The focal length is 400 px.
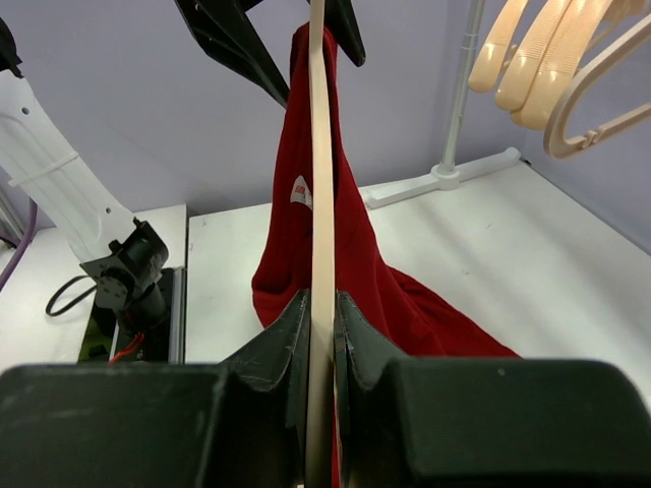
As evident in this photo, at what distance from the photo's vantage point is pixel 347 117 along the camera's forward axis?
0.748m

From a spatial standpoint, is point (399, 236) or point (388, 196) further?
point (388, 196)

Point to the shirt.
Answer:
(376,295)

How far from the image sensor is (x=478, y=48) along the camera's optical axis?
722mm

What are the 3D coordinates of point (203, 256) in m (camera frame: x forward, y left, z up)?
(0.666, 0.196, -0.024)

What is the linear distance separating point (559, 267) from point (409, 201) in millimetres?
277

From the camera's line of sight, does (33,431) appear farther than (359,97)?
No

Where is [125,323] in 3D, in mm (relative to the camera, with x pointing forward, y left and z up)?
(516, 254, -105)

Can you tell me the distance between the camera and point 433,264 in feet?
2.040

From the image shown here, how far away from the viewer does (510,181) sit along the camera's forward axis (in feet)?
2.624

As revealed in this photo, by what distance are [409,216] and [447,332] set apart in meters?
0.274

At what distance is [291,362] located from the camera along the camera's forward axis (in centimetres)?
8.1

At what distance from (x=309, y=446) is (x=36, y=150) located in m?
0.415

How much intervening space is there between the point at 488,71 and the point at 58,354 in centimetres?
60.4

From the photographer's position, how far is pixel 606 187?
2.309 feet

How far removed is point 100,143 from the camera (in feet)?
2.200

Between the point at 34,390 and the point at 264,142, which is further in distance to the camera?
the point at 264,142

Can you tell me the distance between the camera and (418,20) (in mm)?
673
